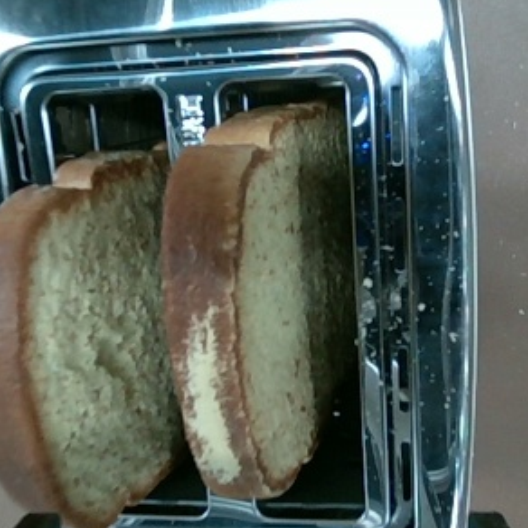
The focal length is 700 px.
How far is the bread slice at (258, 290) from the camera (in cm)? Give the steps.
Real size ≈ 10.3 cm
Opposite edges: (251, 113), (267, 496)
Size in pixels = √((267 - 251)² + (496 - 113)²) = 383 px
Depth = focal length × real size / size in pixels = 700 × 10.3 / 383 = 18.8 cm
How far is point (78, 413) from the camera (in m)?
0.190
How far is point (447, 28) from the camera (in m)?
0.184
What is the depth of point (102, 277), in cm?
19.9
